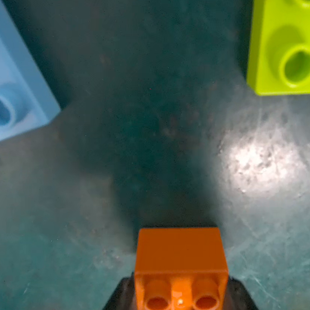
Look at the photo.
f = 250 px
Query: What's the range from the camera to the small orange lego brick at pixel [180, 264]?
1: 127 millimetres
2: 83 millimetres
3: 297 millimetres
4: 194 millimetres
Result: 2: 83 millimetres
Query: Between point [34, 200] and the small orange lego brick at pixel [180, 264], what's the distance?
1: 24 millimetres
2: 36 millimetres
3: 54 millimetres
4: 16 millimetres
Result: 3: 54 millimetres
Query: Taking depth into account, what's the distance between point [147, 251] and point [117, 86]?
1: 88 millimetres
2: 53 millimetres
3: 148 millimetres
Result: 2: 53 millimetres
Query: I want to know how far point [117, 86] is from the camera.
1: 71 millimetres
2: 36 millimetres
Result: 1: 71 millimetres
